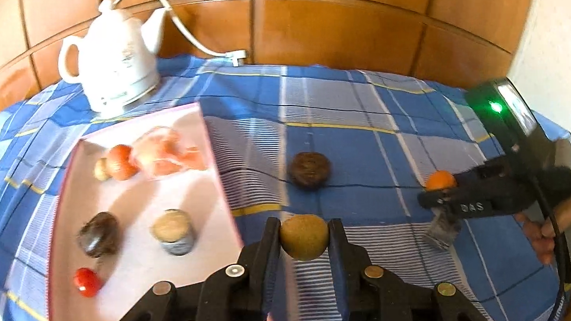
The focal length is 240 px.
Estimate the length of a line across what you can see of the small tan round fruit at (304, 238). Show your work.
Physical span ≈ 2.3 cm
Edge pixels: (304, 214), (304, 261)
Span in the image = 261 - 214 = 47 px
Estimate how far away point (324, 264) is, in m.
0.181
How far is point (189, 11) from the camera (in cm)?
40.0
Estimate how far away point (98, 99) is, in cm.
28.6
